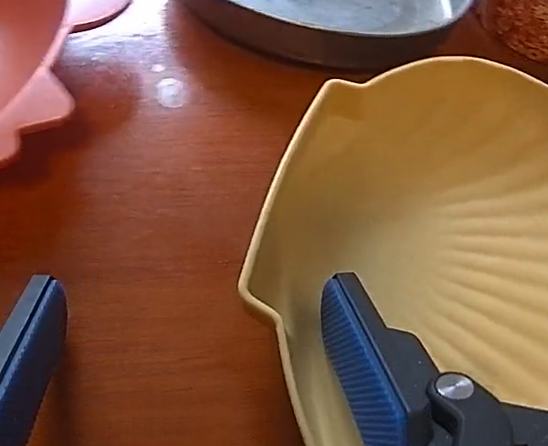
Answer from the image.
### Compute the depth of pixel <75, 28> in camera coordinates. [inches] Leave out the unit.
5.6

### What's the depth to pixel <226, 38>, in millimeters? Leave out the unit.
189

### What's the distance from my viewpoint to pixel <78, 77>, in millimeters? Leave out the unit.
168

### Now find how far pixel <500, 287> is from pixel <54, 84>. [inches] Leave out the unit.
5.6

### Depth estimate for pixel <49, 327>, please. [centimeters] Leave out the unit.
10.4

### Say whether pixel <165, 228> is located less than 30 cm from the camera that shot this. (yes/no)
yes

